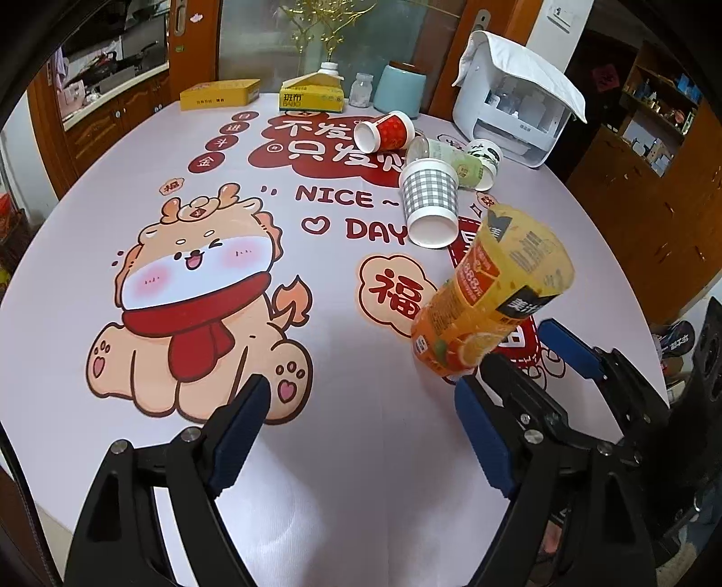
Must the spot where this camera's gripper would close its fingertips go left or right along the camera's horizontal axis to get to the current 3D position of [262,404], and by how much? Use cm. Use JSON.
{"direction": "left", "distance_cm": 3.8}

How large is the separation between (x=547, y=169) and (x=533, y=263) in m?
0.815

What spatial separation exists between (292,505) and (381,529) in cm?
6.3

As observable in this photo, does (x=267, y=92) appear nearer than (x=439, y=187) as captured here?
No

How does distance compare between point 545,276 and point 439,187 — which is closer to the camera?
point 545,276

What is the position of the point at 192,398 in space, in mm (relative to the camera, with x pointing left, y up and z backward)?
(120, -67, -166)

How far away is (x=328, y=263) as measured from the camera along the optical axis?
255 mm

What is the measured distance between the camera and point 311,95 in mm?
438

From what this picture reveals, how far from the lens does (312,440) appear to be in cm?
17.1

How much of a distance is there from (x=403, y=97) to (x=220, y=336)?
60.9 cm

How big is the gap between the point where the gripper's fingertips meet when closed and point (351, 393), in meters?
0.071

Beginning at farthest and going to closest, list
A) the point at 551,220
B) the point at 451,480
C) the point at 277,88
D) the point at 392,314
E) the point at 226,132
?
1. the point at 277,88
2. the point at 551,220
3. the point at 226,132
4. the point at 392,314
5. the point at 451,480

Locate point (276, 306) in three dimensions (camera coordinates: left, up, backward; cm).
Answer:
(6.8, 0.0, -22.1)

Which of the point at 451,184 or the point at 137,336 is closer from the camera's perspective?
the point at 137,336

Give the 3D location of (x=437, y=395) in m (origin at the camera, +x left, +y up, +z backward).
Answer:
(-0.062, -0.070, -0.206)

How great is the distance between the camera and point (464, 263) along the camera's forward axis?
152mm

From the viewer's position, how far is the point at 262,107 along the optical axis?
18.21 inches

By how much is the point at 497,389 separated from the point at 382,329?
12.0 cm

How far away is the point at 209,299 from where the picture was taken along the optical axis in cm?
21.1

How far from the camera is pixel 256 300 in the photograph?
0.220 metres

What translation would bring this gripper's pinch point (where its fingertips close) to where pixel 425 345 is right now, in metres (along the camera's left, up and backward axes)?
(-0.049, 0.006, -0.068)

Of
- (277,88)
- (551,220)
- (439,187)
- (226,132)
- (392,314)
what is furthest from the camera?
(277,88)

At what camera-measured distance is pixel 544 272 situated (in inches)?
4.59

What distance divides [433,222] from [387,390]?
16.7 cm

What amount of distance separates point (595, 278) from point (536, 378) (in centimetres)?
31.3

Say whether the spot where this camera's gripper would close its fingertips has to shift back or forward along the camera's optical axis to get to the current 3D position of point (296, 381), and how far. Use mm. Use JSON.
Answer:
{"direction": "forward", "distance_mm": 61}

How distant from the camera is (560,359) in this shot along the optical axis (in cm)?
25.0
